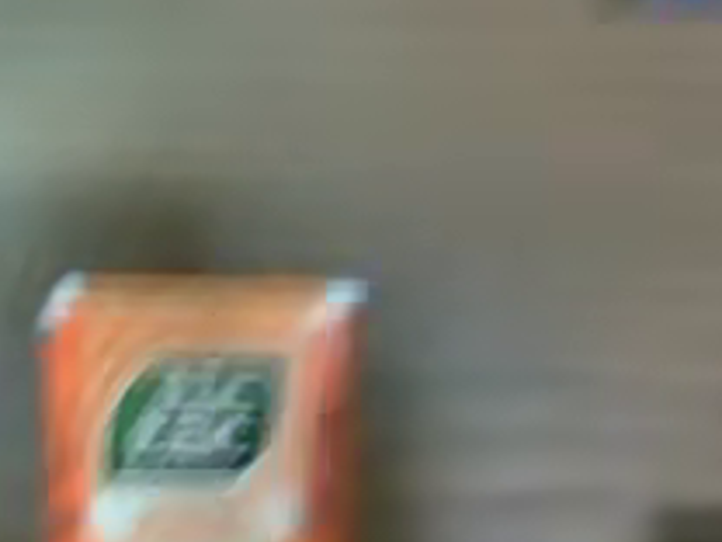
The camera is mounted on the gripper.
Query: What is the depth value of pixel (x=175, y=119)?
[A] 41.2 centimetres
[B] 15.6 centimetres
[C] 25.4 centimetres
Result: B
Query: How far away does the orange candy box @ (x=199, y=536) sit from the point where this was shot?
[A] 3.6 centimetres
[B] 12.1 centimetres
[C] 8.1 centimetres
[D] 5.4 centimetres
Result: B
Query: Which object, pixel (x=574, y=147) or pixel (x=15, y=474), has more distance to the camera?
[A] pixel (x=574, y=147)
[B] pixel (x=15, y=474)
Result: A
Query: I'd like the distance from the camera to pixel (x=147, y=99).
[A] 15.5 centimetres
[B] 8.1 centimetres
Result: A
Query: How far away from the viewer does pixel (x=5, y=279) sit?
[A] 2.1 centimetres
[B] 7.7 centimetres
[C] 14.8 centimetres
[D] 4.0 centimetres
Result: C
